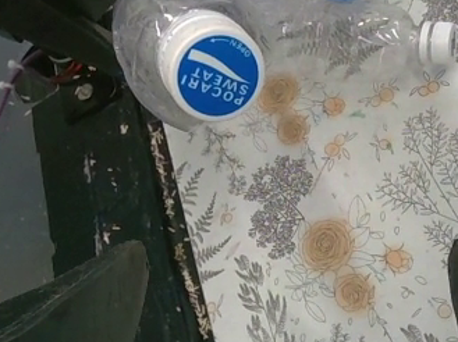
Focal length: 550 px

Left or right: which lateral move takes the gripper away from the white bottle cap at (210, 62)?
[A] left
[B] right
[B] right
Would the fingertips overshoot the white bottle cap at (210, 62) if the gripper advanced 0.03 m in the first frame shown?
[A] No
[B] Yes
[A] No
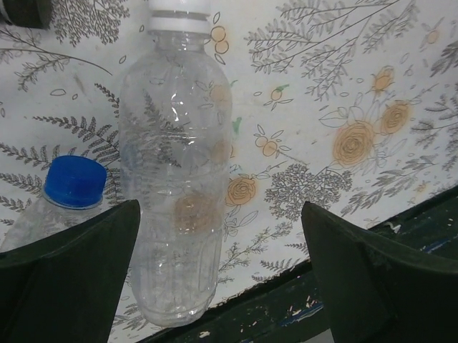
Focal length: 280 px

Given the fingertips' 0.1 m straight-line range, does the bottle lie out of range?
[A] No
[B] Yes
[A] No
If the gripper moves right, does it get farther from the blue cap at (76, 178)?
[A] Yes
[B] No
[A] Yes
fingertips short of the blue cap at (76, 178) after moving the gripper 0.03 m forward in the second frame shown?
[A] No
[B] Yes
[A] No
